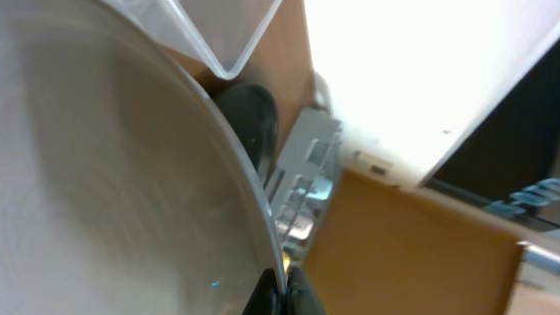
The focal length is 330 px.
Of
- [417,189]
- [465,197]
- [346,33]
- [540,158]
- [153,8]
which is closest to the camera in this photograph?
[153,8]

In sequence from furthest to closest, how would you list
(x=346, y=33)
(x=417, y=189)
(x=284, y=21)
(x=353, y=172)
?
(x=353, y=172) → (x=417, y=189) → (x=346, y=33) → (x=284, y=21)

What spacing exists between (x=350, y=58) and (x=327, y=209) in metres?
0.713

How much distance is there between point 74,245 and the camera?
0.458 ft

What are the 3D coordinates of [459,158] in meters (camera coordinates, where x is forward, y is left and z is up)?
(0.849, -0.470, -0.002)

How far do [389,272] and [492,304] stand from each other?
1.185 ft

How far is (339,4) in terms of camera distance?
1.827 ft

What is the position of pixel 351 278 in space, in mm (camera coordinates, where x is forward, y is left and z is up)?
(1185, -262, -444)

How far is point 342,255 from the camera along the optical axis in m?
1.212

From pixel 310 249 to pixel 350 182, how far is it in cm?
30.0

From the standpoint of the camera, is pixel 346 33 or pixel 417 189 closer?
pixel 346 33

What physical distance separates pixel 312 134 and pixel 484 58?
0.390 metres

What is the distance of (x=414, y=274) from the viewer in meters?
1.156

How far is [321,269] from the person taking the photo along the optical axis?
1.210 m

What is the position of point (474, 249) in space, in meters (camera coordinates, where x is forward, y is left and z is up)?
(1.149, -0.698, -0.330)

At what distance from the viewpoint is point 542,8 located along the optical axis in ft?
1.303

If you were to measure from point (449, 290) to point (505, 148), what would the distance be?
64.2 cm

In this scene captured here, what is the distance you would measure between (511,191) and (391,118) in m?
0.414

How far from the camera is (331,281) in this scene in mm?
1192

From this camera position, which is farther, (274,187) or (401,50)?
(274,187)

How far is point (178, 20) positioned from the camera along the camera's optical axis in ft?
0.614

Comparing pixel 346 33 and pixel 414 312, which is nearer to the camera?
pixel 346 33

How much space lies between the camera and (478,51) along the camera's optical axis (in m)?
0.504
